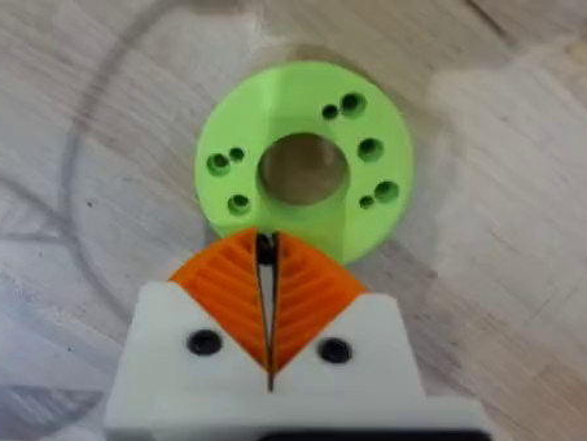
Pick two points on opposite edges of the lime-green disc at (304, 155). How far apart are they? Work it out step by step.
Real span ≈ 8.6 cm
Edge pixels: (203, 133), (413, 180)
Apparent span = √((413 − 203)² + (180 − 133)²) = 215 px
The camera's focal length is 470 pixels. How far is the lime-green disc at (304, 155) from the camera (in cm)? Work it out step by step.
Distance from the camera = focal length × real span / apparent span = 470 × 8.6 / 215 = 18.8 cm
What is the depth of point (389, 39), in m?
0.189
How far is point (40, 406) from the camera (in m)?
0.276
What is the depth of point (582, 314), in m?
0.232
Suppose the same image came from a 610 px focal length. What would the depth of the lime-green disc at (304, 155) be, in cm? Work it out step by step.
Distance from the camera = focal length × real span / apparent span = 610 × 8.6 / 215 = 24.4 cm
